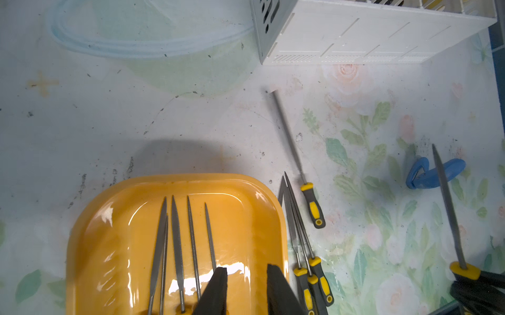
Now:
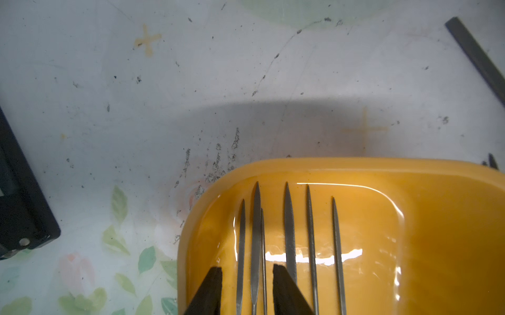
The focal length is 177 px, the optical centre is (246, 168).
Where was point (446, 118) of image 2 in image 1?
[263, 153]
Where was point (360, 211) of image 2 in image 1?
[223, 210]
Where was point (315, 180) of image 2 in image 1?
[191, 191]
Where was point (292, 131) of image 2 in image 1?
[175, 160]
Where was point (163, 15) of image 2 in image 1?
[62, 67]
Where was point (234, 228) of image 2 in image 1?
[128, 236]
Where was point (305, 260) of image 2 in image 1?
[189, 250]
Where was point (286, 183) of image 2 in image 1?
[172, 195]
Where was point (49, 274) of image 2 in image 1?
out of view
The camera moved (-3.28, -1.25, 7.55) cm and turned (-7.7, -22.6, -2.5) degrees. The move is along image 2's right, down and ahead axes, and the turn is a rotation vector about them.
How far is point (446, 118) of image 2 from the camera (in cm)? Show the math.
Match in image 1: (263, 153)
Lens distortion: small
Corrected for the turn = (263, 153) rotated by (7.7, 22.6, 2.5) degrees = (343, 127)
Shift in x = 343 − 446 = -103 px
Pixels from centre = 343 − 246 = 97 px
Depth = (focal length × move right − pixels from centre × move ahead) / shift = (177 × (-3.28) − 97 × 7.55) / (-103) = (-580.56 − 732.35) / (-103) = -1312.91 / (-103) = 12.7 cm
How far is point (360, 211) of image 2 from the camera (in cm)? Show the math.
Match in image 1: (223, 210)
Lens distortion: small
Corrected for the turn = (223, 210) rotated by (7.7, 22.6, 2.5) degrees = (293, 186)
Shift in x = 293 − 360 = -67 px
Pixels from centre = 293 − 246 = 47 px
Depth = (focal length × move right − pixels from centre × move ahead) / shift = (177 × (-3.28) − 47 × 7.55) / (-67) = (-580.56 − 354.85) / (-67) = -935.41 / (-67) = 14.0 cm
